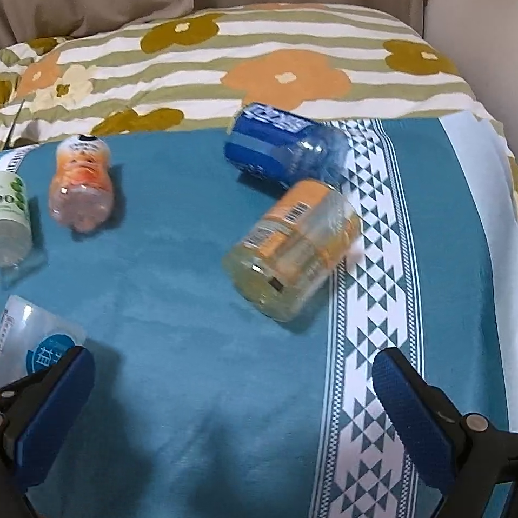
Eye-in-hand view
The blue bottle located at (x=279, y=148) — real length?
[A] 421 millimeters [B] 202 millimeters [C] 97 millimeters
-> [C] 97 millimeters
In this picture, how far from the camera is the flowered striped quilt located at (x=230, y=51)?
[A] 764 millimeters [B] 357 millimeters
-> [A] 764 millimeters
